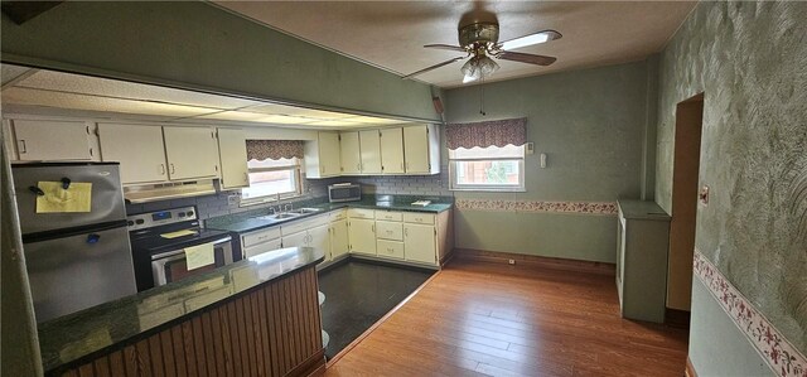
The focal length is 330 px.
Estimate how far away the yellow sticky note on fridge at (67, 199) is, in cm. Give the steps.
Edges: (36, 197), (91, 197)
Physical span ~ 36.0 cm
Apparent span = 91 - 36 = 55 px
Depth = focal length * physical span / apparent span = 330 * 36.0 / 55 = 216.0 cm
